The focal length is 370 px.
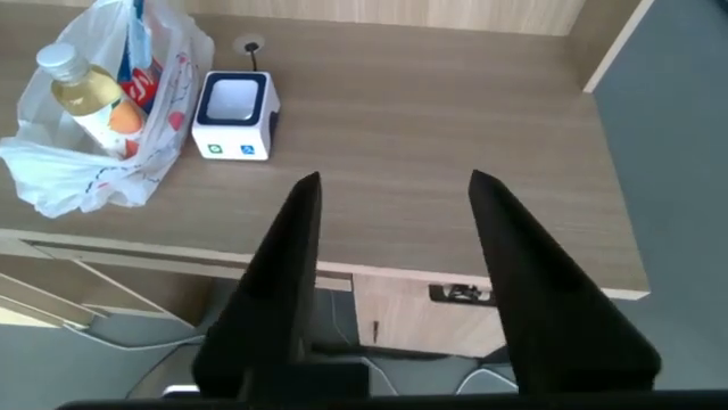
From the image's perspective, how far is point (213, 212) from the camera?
478 mm

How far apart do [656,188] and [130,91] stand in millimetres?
1724

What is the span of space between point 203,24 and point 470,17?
0.488 meters

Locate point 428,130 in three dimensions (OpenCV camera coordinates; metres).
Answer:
(0.097, -0.110, 0.559)

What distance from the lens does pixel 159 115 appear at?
1.551 ft

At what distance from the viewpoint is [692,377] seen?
1.086 metres

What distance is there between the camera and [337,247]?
45.8cm

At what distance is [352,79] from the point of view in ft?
2.009

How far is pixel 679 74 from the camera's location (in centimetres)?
176.7

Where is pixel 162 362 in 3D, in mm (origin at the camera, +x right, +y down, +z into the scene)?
(-543, 428, 994)

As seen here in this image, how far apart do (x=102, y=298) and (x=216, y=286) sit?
0.301 m

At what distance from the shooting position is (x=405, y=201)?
49.7 cm

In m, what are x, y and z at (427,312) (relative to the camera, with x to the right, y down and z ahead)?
(0.115, 0.196, 0.672)

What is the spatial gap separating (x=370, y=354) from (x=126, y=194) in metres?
0.798

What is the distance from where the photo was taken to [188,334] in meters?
1.077

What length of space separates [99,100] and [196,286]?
84.2 cm

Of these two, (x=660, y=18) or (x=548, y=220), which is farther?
(x=660, y=18)

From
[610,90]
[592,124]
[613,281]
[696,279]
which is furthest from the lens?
[610,90]

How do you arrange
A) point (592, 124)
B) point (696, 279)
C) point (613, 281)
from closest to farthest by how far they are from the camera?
point (613, 281), point (592, 124), point (696, 279)

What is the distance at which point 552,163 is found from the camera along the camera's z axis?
1.766 ft

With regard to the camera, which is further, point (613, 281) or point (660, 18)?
point (660, 18)

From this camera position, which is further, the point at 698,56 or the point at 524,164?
the point at 698,56

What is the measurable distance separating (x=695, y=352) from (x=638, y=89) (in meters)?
1.170
